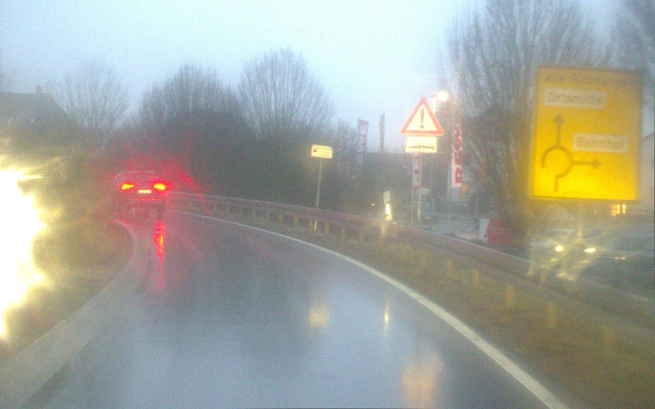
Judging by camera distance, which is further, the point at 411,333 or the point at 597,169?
the point at 411,333

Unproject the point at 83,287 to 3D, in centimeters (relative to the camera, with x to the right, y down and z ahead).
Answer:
(-298, 107, 1439)

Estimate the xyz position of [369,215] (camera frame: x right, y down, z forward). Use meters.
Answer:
(0.81, 0.28, 21.57)

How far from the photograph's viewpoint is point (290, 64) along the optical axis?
4939 cm

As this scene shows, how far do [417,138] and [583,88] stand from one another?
7.37m

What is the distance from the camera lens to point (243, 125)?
4866 centimetres

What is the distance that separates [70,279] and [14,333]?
516cm

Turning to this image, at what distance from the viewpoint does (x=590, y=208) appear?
676 inches

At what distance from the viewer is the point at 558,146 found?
15.0m

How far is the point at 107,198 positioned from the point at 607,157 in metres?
11.3

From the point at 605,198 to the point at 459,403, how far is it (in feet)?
26.7

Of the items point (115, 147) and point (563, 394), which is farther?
point (115, 147)

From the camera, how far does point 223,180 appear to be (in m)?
61.0

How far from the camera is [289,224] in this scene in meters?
35.5

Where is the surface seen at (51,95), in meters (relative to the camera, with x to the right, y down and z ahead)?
(-5.36, -2.04, 22.82)

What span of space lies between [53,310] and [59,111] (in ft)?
36.8

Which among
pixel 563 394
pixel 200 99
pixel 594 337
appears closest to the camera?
pixel 563 394

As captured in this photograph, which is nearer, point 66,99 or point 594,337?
point 594,337

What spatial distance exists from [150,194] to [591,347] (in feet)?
113

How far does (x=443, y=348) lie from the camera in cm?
2233

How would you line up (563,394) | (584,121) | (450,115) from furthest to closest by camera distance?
(450,115), (584,121), (563,394)

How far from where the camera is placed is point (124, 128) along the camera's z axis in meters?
23.0

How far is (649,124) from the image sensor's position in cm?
1515
